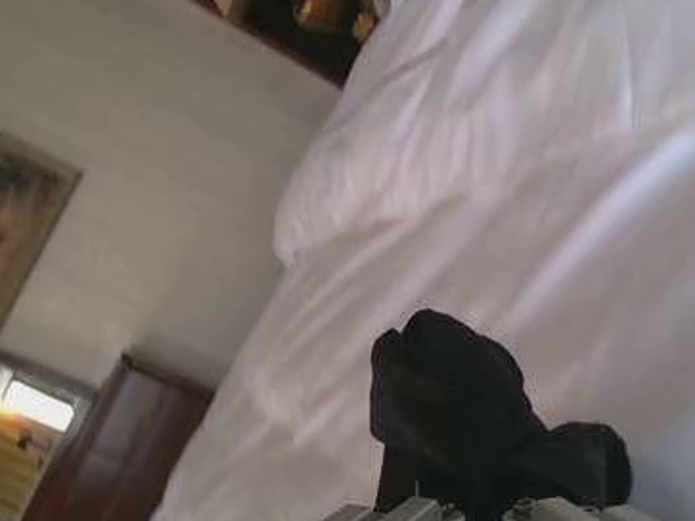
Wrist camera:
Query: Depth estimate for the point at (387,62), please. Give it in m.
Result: 0.976
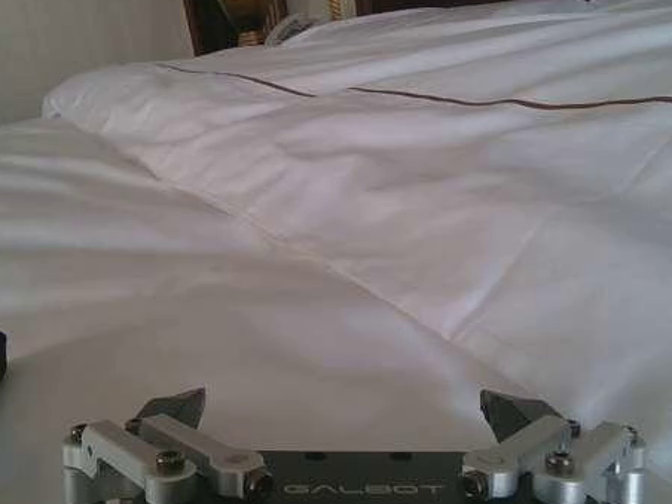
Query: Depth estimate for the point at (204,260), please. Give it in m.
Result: 0.379
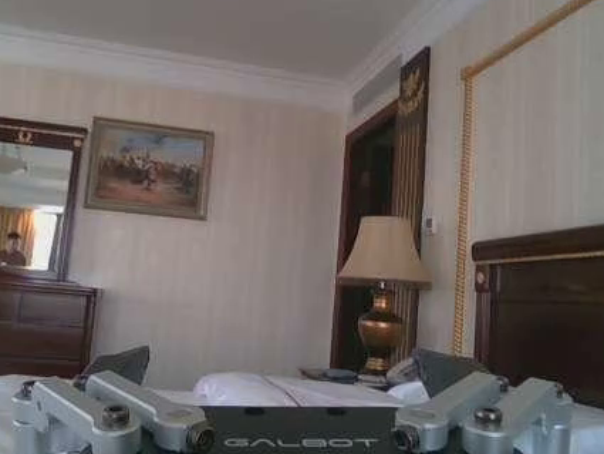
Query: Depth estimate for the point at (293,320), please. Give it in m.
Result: 3.828
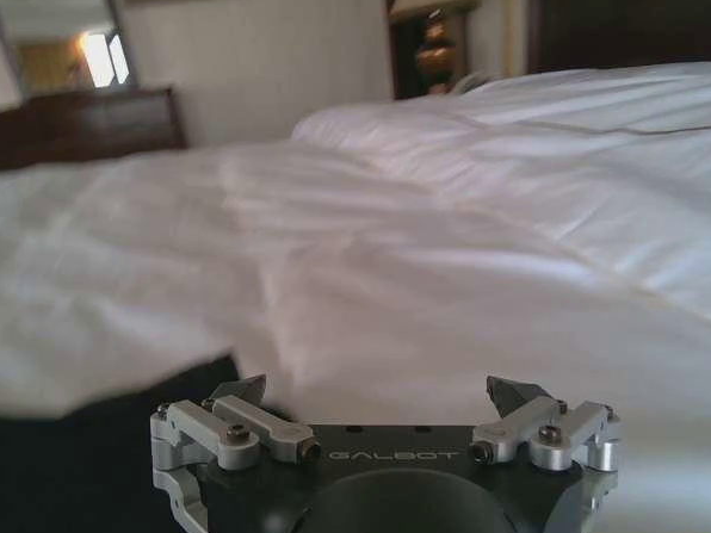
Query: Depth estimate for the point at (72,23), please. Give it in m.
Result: 2.930
